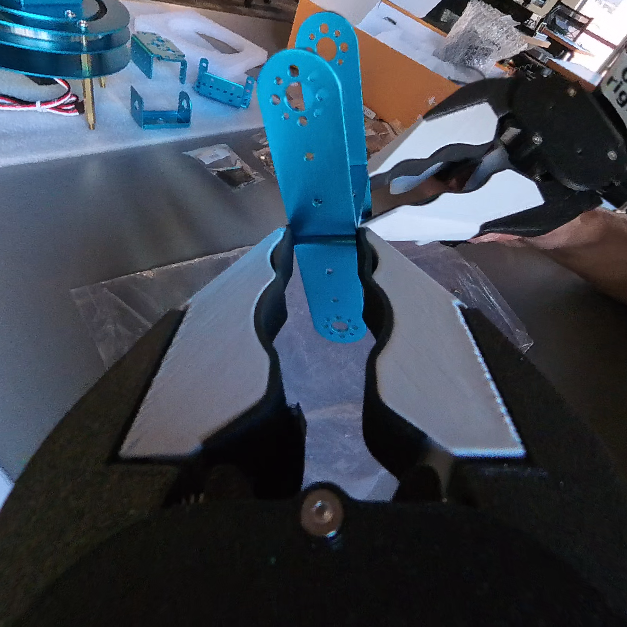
Of point [222, 355] and point [313, 625], the camera is closer to point [313, 625].
The direct distance between point [229, 262] and point [222, 355] works out to 19.1cm.
Of point [109, 448] and point [229, 262], the camera is farther from point [229, 262].
The camera sees point [352, 91] at a depth of 14.7cm.
The actual distance between point [313, 625] and point [352, 91] is close to 16.2cm.
